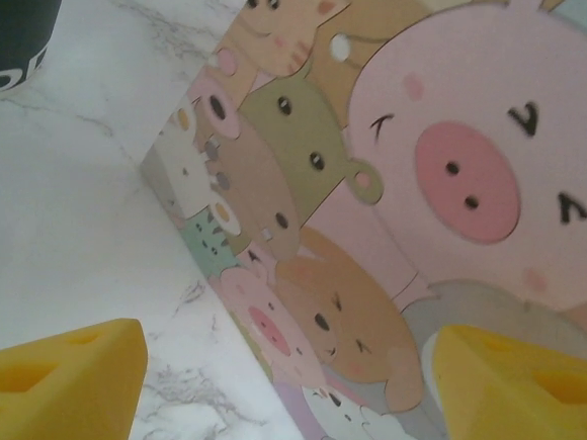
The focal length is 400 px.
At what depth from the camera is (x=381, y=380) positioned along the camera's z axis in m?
0.14

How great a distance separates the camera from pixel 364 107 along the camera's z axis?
0.10m

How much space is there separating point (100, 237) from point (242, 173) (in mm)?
88

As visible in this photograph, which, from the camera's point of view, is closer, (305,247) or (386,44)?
(386,44)

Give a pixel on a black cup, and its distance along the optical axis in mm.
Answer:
(6, 27), 127 mm

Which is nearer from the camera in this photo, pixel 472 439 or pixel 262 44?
pixel 472 439

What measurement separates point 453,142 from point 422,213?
0.02 m

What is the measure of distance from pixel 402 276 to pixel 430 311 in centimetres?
1.2

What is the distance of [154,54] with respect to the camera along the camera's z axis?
222mm

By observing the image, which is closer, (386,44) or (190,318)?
(386,44)

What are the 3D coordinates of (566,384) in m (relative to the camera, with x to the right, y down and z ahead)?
(0.048, 0.029, 0.070)

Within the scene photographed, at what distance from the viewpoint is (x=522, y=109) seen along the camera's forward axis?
0.07 meters

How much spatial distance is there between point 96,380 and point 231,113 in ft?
0.29

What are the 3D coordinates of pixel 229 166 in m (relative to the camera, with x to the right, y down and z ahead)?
(-0.024, -0.020, 0.146)

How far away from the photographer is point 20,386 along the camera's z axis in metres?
0.07

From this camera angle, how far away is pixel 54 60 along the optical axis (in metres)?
0.19

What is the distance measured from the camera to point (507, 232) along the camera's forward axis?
82mm

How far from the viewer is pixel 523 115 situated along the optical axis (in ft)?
0.23
